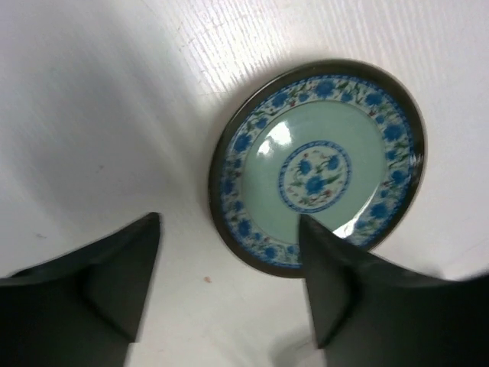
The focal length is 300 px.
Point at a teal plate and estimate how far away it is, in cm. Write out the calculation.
Location: (325, 144)
Edge pixels: (211, 207), (422, 123)
Size in the image = √((422 − 211)² + (207 − 123)²) = 227 px
True size ≈ 14.7 cm
Depth = focal length × true size ÷ size in the image = 300 × 14.7 ÷ 227 = 19.4 cm
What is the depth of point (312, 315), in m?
0.117
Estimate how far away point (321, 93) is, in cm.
18.1
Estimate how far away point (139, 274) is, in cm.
11.8
